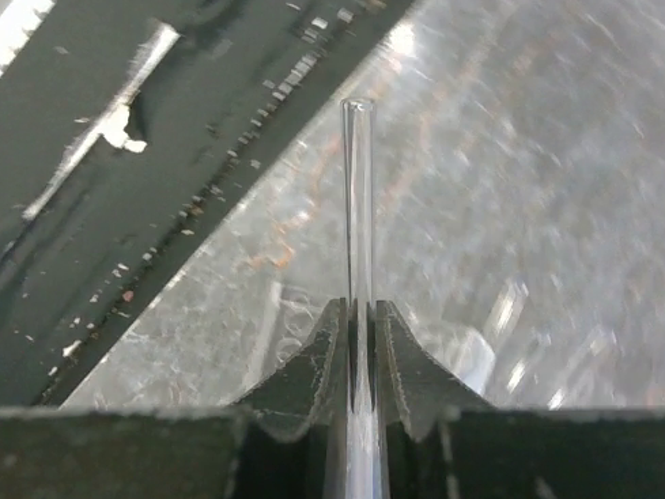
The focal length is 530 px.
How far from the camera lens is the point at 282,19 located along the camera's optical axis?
28.2 centimetres

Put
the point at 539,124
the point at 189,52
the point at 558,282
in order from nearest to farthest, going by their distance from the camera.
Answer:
the point at 189,52, the point at 539,124, the point at 558,282

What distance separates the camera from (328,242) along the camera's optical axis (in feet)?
1.033

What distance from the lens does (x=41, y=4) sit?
0.273 m

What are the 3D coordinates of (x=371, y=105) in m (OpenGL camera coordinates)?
(0.022, 0.081, -0.297)

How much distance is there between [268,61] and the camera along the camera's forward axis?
0.287 metres

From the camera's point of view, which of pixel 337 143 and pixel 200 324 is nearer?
pixel 337 143

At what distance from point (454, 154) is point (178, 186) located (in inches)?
6.22

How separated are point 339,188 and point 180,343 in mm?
133

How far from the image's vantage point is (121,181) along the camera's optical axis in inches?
11.73

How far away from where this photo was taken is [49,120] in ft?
0.938

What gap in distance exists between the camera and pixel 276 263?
0.316 m

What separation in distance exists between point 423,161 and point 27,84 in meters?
0.213

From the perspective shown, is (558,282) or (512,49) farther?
(558,282)

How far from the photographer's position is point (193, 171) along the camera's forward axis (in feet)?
0.982

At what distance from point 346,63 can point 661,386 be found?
30.4 centimetres

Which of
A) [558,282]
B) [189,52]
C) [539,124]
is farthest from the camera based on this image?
[558,282]

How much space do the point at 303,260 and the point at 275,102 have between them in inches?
3.59

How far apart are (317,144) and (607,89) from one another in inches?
6.88

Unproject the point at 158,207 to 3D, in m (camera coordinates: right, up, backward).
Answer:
(-0.097, 0.024, -0.303)

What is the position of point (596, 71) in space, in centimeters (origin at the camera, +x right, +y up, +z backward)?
(15.5, 10.5, -29.9)

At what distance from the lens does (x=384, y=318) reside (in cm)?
12.9

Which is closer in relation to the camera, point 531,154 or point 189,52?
point 189,52
